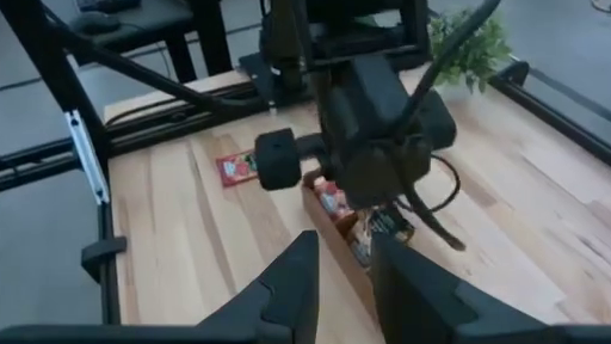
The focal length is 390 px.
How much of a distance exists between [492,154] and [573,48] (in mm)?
2587

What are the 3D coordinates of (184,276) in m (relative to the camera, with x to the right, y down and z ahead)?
(-0.158, 0.136, 0.503)

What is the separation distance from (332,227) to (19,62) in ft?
11.11

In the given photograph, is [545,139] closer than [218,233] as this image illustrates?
No

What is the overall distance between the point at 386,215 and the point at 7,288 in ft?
5.57

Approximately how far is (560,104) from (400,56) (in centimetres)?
238.1

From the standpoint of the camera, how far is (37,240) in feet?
5.52

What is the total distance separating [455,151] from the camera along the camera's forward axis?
24.87 inches

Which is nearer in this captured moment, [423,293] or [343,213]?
[423,293]

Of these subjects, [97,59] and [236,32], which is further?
[236,32]

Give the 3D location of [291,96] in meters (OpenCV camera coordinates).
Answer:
(-0.026, -0.145, 0.748)

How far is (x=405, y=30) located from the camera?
24.7cm

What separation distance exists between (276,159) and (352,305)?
211 mm

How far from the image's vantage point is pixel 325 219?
496mm

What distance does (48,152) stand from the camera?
68.0 centimetres

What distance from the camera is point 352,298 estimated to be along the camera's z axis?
46.4cm

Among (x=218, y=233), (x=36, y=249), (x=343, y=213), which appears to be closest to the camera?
(x=343, y=213)

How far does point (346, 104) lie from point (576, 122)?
0.57m

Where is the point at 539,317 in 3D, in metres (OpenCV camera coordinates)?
(0.265, 0.164, 0.430)

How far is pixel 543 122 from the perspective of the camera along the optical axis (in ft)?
2.18

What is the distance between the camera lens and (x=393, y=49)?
247 millimetres

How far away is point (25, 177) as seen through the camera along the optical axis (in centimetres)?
64.6

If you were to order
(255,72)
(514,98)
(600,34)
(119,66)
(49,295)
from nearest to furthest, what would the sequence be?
(119,66)
(514,98)
(255,72)
(49,295)
(600,34)
